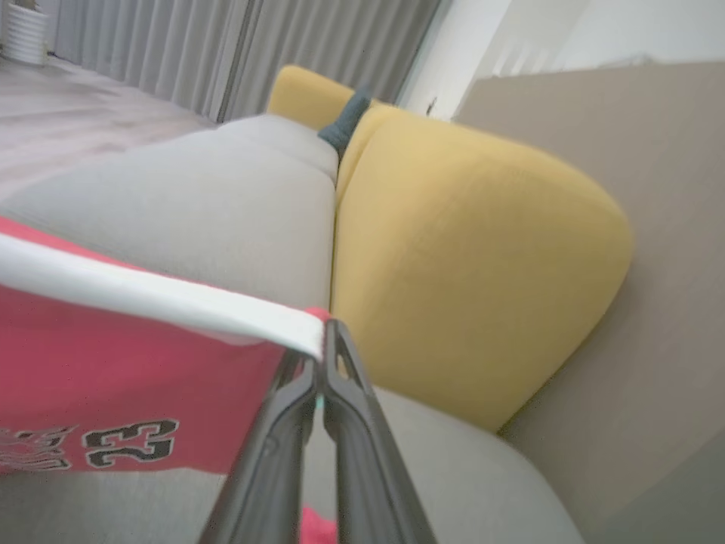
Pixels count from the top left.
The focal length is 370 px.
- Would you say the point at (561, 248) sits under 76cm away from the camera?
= Yes
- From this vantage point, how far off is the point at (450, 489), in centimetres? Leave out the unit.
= 35.4
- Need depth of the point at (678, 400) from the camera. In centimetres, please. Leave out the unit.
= 42.8
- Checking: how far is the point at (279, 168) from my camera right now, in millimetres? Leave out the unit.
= 1223
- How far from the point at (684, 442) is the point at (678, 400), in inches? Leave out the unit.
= 1.8
